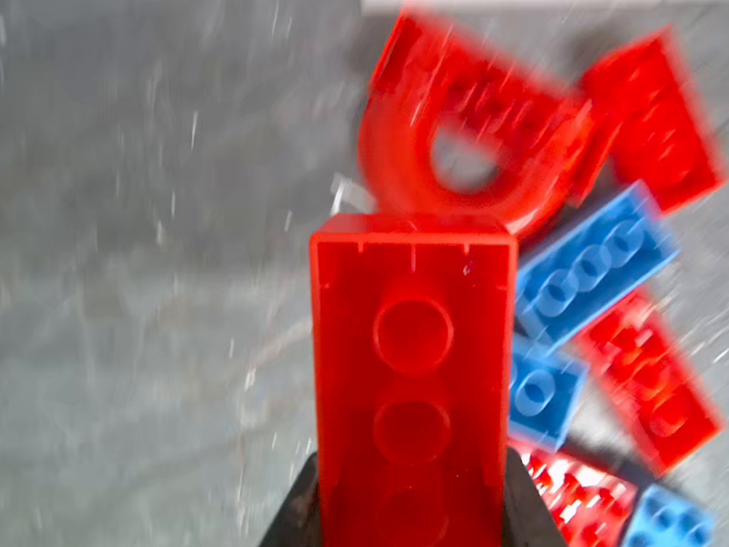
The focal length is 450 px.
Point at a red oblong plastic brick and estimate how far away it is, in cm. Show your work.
Location: (413, 281)
Opposite edges: (317, 413), (506, 412)
Size in the image = √((506 - 317)² + (413 - 412)²) = 189 px
True size ≈ 3.1 cm
Depth = focal length · true size / size in the image = 450 · 3.1 / 189 = 7.4 cm
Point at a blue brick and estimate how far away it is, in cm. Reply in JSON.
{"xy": [546, 380], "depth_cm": 17.8}
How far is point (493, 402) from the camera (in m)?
0.07
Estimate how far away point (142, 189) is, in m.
0.19
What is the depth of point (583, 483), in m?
0.18
